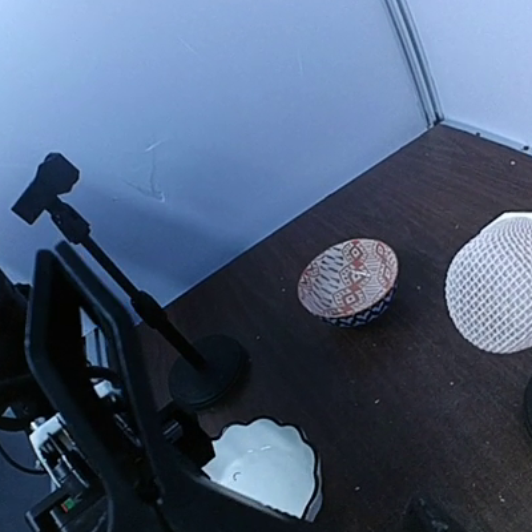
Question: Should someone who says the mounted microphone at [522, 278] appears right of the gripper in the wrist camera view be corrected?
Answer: no

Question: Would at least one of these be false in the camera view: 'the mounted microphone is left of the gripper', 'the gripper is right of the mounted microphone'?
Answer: yes

